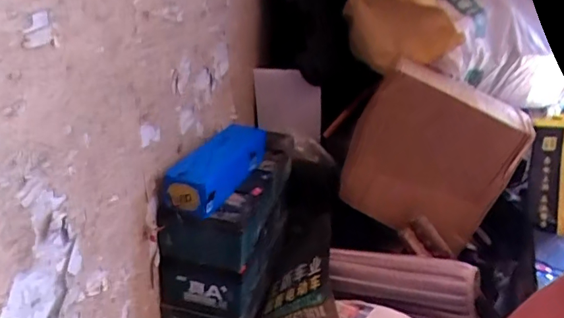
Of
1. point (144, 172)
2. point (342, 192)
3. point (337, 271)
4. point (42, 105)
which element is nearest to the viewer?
point (42, 105)

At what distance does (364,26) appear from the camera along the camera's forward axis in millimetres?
1257

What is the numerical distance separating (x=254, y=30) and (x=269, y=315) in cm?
75.4

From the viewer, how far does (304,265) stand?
3.610ft

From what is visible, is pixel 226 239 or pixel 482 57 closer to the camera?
pixel 226 239

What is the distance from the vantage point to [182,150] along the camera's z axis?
0.94m

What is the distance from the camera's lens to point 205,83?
1054mm

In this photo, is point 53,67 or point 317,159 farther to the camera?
point 317,159

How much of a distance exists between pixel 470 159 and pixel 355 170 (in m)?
0.25

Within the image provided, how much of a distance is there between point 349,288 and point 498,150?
1.426 ft

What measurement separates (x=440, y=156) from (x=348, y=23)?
0.51m

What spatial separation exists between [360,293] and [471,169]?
0.36 metres

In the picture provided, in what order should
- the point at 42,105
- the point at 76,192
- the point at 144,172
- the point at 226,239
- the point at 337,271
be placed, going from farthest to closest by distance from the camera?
the point at 337,271
the point at 226,239
the point at 144,172
the point at 76,192
the point at 42,105

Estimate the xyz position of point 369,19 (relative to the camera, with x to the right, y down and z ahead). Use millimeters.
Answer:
(219, -348, 1226)

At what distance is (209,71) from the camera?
1.09 meters

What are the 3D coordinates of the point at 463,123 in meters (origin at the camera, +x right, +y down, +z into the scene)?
(0.393, -0.078, 1.063)

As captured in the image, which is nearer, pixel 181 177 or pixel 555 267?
pixel 181 177

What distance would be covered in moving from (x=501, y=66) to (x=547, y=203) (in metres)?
0.38

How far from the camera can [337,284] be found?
106.2 centimetres

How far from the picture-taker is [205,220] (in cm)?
88.0

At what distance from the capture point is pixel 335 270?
1.05m

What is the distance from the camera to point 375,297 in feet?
3.43

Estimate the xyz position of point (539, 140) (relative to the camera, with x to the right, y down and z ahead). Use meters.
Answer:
(0.566, -0.040, 1.082)
